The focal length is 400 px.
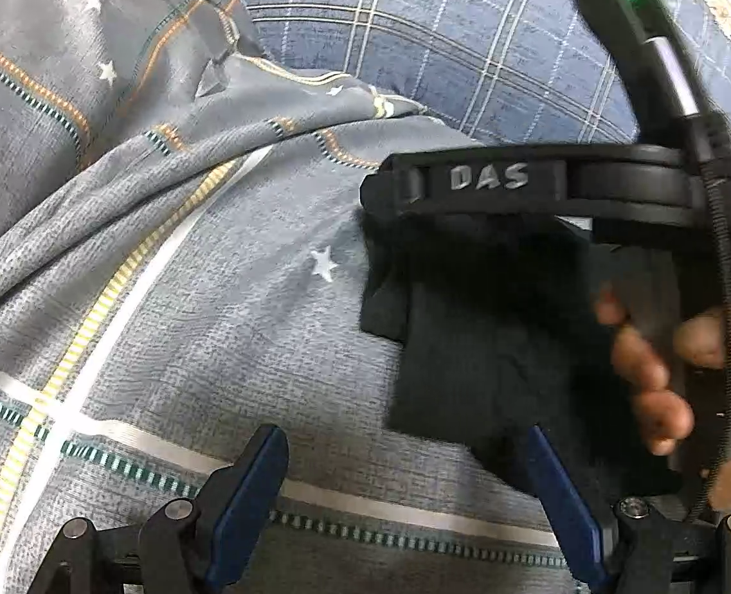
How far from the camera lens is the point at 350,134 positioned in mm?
262

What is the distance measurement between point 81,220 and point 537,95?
1.571 ft

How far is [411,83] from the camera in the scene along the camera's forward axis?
1.337 ft

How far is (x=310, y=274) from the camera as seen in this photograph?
0.549ft

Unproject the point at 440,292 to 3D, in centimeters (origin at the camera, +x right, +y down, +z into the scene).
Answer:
(3.0, -0.2, 16.1)

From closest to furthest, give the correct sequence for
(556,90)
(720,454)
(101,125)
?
(720,454), (101,125), (556,90)

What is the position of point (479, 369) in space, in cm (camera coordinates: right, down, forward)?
(4.5, 2.9, 15.1)

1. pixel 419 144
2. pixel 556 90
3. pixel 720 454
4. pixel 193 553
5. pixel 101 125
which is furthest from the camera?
pixel 556 90

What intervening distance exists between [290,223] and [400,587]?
158 millimetres

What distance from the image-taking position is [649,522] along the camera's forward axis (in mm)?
57

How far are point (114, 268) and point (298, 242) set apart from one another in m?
0.082

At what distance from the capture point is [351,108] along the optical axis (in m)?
0.282

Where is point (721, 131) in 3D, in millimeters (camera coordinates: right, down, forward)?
(92, -47, 66)

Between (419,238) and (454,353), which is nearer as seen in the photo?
(454,353)

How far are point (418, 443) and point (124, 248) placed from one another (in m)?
0.136

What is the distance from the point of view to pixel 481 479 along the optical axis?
0.137 metres

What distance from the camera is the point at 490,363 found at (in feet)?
0.501

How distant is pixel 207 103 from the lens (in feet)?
0.740

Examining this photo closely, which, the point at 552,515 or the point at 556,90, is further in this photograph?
the point at 556,90

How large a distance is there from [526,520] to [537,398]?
2.02 inches

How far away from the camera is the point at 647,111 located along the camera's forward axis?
0.083 meters

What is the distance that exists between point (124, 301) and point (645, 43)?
19.4 centimetres

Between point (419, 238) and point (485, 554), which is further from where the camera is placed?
point (419, 238)
